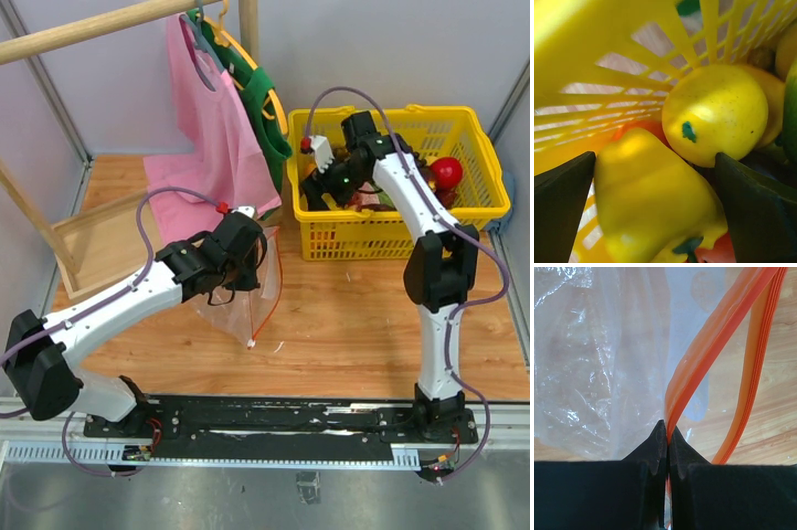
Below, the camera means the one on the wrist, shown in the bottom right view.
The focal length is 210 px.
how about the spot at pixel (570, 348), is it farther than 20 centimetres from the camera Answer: yes
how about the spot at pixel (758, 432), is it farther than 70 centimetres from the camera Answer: no
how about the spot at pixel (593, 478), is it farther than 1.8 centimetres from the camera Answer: yes
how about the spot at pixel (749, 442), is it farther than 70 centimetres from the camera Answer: no
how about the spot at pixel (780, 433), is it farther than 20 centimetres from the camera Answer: yes
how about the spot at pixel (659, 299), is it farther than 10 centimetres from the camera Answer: yes
